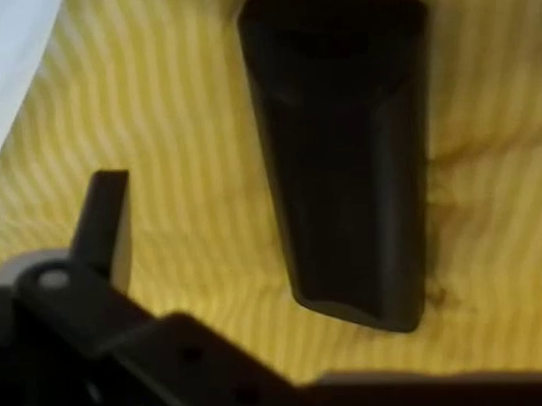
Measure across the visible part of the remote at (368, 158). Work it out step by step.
Actual span ≈ 5.2 cm
Edges: (264, 157), (427, 159)
Apparent span = √((427 − 264)² + (159 − 157)²) = 163 px
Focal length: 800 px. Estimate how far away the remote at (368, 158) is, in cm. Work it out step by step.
Distance = focal length × actual span ÷ apparent span = 800 × 5.2 ÷ 163 = 25.5 cm
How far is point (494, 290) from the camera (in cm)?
29.4
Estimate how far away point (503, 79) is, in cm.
23.0
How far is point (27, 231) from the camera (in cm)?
34.8
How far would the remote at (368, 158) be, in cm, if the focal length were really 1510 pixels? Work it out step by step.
Distance = focal length × actual span ÷ apparent span = 1510 × 5.2 ÷ 163 = 48.2 cm
